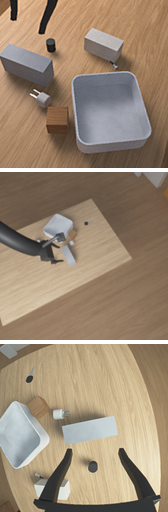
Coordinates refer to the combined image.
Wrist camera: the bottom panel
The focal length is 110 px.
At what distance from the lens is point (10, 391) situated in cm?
31.4

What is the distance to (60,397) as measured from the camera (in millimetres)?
288

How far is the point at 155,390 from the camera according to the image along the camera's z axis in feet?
3.349

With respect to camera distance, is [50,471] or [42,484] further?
[50,471]

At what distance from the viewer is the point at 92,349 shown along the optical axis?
0.284m

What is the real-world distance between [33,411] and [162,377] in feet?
4.837

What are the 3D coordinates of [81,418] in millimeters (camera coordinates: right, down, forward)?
(-7, -23, 278)

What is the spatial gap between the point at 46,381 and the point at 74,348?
150 mm

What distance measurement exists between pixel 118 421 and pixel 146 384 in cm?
111.7

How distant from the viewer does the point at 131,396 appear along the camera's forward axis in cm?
26.5

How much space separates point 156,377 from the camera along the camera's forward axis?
1022 mm

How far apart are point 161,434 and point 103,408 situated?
109.9 cm

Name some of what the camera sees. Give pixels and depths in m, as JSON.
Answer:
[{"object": "cube", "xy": [38, 407], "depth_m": 0.251}, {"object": "bolt", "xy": [38, 475], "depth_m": 0.278}, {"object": "tray", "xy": [20, 435], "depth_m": 0.296}, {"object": "cap", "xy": [93, 466], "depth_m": 0.241}, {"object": "block", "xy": [89, 430], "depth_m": 0.218}, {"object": "plug", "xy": [59, 414], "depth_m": 0.258}]

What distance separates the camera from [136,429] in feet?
0.852

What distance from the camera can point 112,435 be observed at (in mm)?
212

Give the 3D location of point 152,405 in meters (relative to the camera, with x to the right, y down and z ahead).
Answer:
(0.768, -0.254, 1.020)
